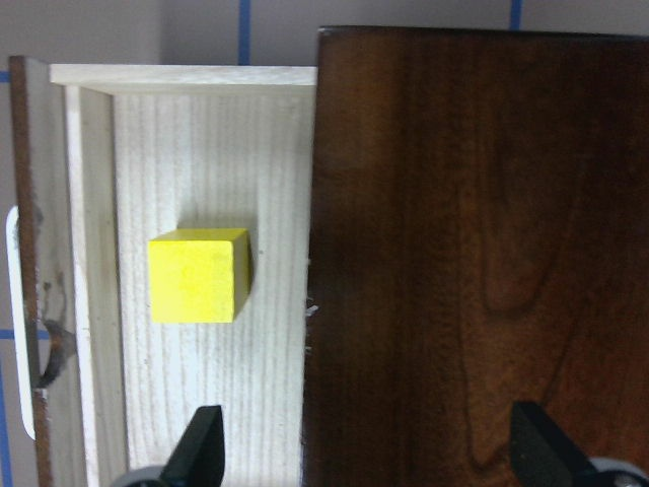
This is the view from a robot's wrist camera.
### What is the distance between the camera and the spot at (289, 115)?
approximately 32.0 cm

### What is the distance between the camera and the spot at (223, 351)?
approximately 34.9 cm

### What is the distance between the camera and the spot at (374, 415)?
approximately 24.5 cm

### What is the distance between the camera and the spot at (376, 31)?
approximately 21.9 cm

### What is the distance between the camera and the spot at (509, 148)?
approximately 22.7 cm

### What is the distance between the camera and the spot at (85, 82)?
approximately 26.1 cm

